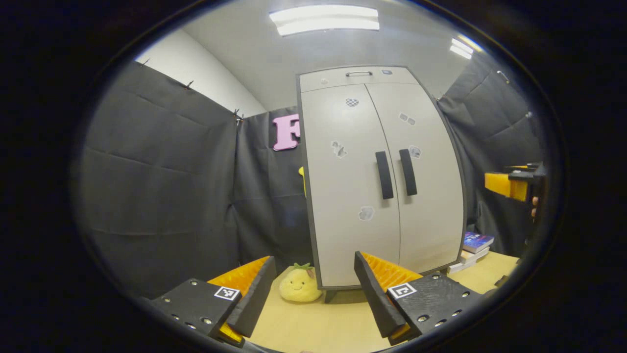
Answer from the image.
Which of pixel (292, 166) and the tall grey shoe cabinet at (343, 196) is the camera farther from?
pixel (292, 166)

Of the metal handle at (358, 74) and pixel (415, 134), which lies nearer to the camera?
pixel (415, 134)

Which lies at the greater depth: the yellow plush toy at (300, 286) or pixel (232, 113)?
pixel (232, 113)

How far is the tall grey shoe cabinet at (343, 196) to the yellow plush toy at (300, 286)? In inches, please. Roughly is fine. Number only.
19

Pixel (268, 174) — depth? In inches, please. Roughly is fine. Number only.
46

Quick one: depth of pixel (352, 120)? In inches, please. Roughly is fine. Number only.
20

